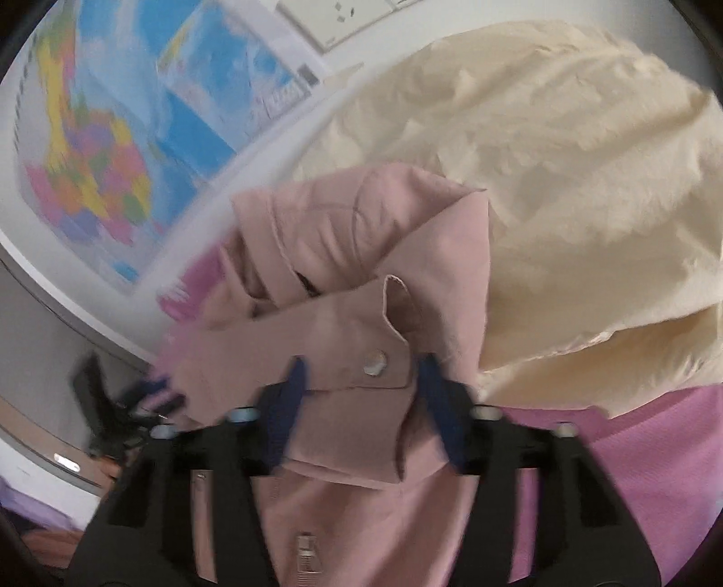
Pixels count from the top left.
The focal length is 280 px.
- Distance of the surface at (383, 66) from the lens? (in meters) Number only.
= 0.227
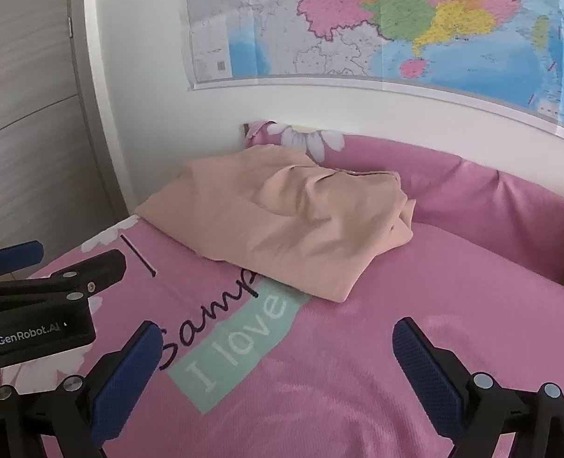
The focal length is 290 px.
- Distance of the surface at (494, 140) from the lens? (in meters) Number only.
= 0.284
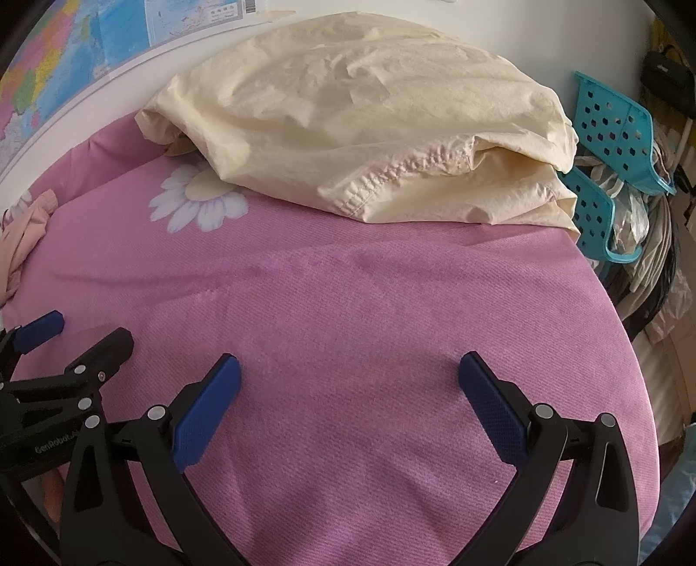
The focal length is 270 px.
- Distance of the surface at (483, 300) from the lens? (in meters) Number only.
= 0.130
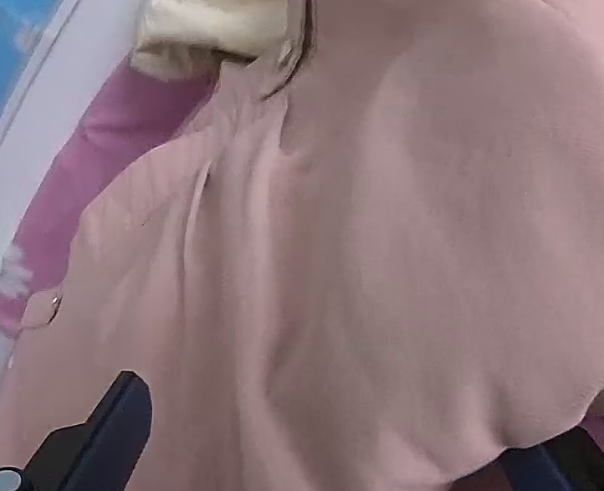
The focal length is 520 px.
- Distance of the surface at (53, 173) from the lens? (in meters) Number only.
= 0.558
